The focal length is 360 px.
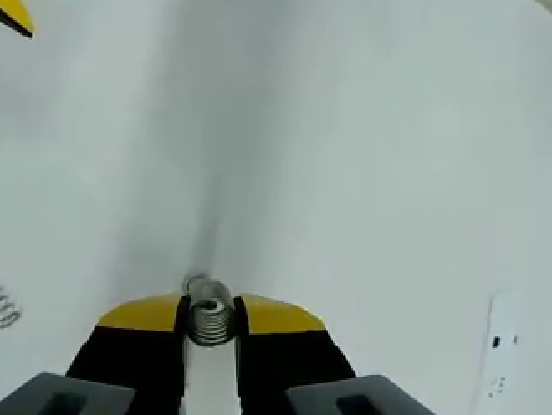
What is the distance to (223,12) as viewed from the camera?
0.237 meters

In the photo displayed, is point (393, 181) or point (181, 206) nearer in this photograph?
point (181, 206)

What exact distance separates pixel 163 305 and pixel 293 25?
0.766 feet

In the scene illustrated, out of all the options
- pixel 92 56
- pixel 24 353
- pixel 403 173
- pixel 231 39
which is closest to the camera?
pixel 24 353

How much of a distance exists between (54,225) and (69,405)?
6.40 inches

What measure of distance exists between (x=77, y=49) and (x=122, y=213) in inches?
4.83

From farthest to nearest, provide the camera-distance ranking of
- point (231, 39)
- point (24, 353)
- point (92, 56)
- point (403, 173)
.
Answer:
point (403, 173), point (231, 39), point (92, 56), point (24, 353)

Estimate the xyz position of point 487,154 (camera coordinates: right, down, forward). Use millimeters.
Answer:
(205, -39, 293)

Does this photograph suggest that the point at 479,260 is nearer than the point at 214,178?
No

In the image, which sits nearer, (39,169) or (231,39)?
(39,169)

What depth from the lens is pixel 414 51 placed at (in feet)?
0.942

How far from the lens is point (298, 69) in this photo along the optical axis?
24.6 cm

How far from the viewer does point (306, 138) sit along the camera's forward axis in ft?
0.782

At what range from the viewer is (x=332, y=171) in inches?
9.44

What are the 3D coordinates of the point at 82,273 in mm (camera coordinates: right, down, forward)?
(-110, 43, 183)

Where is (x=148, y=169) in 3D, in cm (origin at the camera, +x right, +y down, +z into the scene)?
(-7.7, -2.2, 20.4)

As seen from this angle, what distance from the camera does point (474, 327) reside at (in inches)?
10.23

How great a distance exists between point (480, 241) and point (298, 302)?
0.575 feet

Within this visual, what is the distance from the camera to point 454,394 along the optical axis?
0.246 metres

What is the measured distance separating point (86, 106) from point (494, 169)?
1.145 ft

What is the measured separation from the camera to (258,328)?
0.093 m

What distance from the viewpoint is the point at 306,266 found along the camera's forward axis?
0.735ft

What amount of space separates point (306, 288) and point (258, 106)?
4.89 inches
